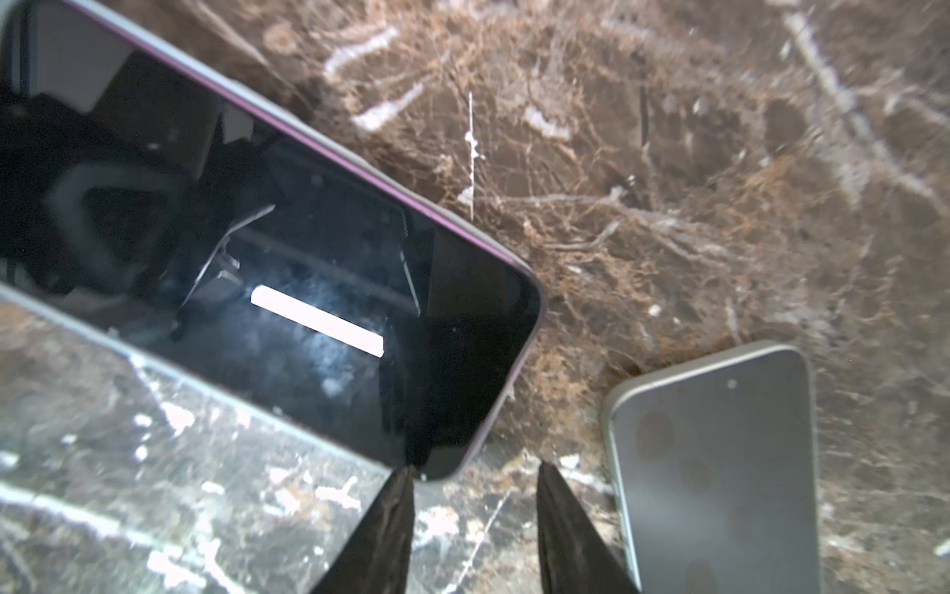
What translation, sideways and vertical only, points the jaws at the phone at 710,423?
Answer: Right: 0.080 meters, then up: 0.001 meters
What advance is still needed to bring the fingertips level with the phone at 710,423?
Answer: 0.019 meters
